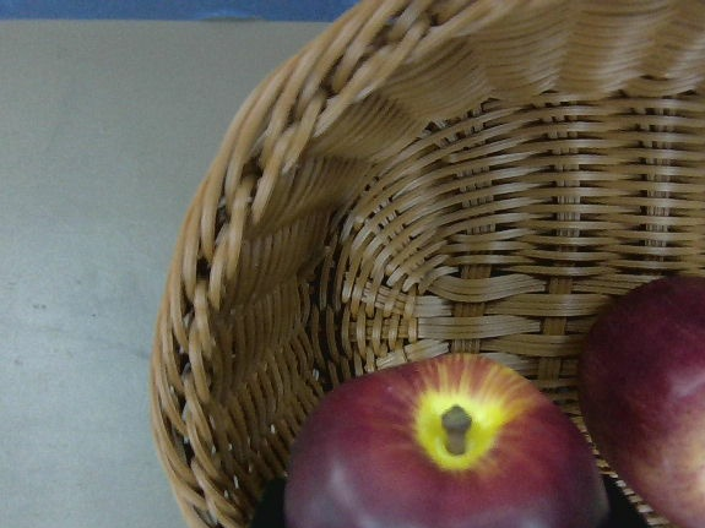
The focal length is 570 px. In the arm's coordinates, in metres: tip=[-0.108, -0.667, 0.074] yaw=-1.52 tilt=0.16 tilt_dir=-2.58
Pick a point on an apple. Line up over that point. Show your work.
Apple: pixel (439, 474)
Spot straight below the gripper: (412, 401)
Gap right in the picture ≈ -0.005 m (as if seen from straight overhead; perspective puts the point's pixel right of the landing spot)
Gap up in the picture ≈ 0.029 m (as if seen from straight overhead; perspective puts the point's pixel below the landing spot)
Picture right, in the arm's axes = (cos(yaw), sin(yaw)) = (cos(-1.52), sin(-1.52)) = (0.051, -0.999)
Picture up, in the arm's axes = (-sin(yaw), cos(yaw)) = (0.999, 0.051)
Move = gap right · picture right + gap up · picture up = -0.005 · (0.051, -0.999) + 0.029 · (0.999, 0.051) = (0.029, 0.006) m
Goal = tip + move = (-0.108, -0.667) + (0.029, 0.006) = (-0.079, -0.661) m
Length of the move = √(0.029² + 0.006²) = 0.030 m
Lined up already (within 0.02 m)? 0.030 ≥ 0.02, so no
